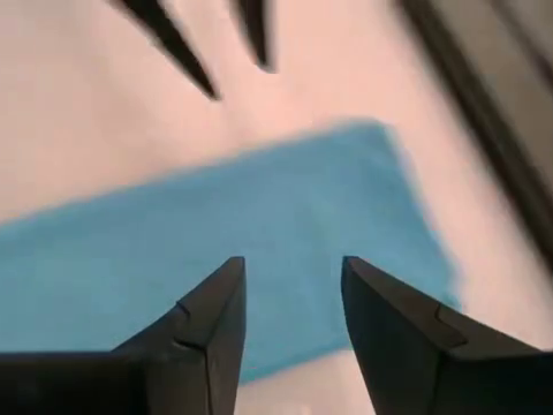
1. As seen in the photo, which lies farther from the camera: the spot at (x=84, y=265) or the spot at (x=331, y=134)? Answer in a sentence.
The spot at (x=331, y=134) sits farther back.
2. Please verify whether the lens is less than 55 cm from the spot at (x=75, y=219). Write 1 for yes and 0 for no.
1
3. how far away is the spot at (x=91, y=46) from the camera in this shot
I need it in cm. No need to be exact. Tell me briefly.
29 cm or so.
